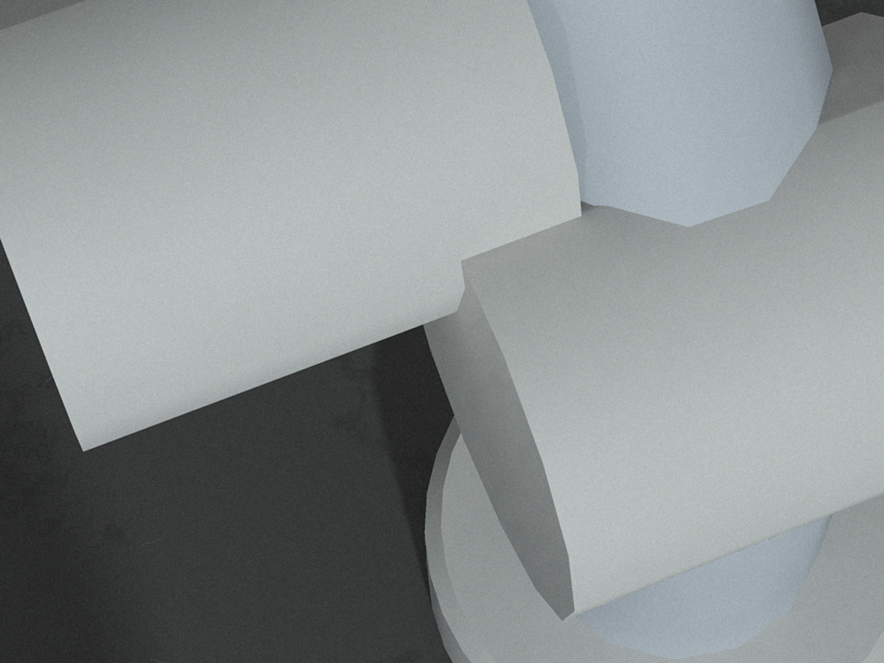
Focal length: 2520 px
Looking at this photo, what's the depth of the surface at (29, 221)? Use a full sentence. In this image, the depth of the surface at (29, 221) is roughly 0.427 m.
Distance between the surface at (518, 518) and the surface at (71, 57) please
Use a full sentence. In the real scene, the surface at (518, 518) and the surface at (71, 57) are separated by 0.136 m, point to point.
closer to camera: the surface at (850, 611) or the surface at (518, 518)? Use a full sentence. From the camera's viewpoint, the closer of the surface at (850, 611) and the surface at (518, 518) is the surface at (518, 518).
What distance separates the surface at (494, 536) from the camera? Use a full sentence. The distance from the camera to the surface at (494, 536) comes out to 0.607 m.
how far away is the surface at (71, 57) from the camera in this shot
Use a full sentence. Seen from the camera, the surface at (71, 57) lies at a depth of 0.433 m.
How far is the surface at (461, 76) from me, looking through this camera? Tell me briefly. The surface at (461, 76) sits 0.438 m from the camera.
How much distance lies between the surface at (29, 221) and the surface at (686, 641), point to point? Use a full sentence. The surface at (29, 221) and the surface at (686, 641) are 0.219 m apart.
Give me the depth of the surface at (686, 641). Use a full sentence. The z-distance from the camera to the surface at (686, 641) is 0.582 m.
